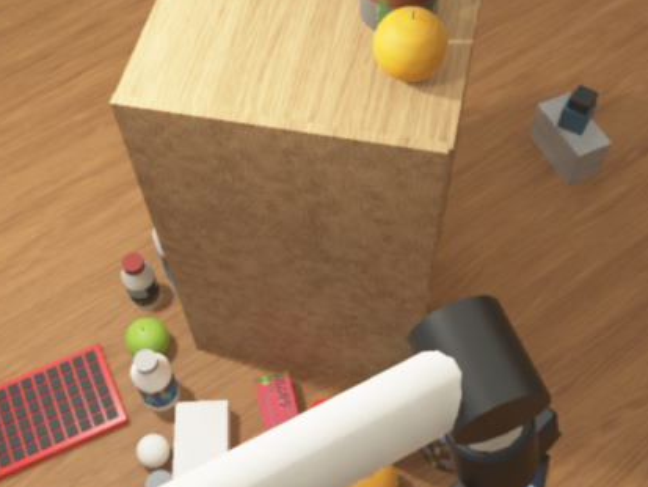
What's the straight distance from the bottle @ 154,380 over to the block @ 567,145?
Around 70.1 centimeters.
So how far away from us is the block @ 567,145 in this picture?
Somewhere near 131.6 centimeters.
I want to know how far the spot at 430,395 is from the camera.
53.2 centimeters or so.
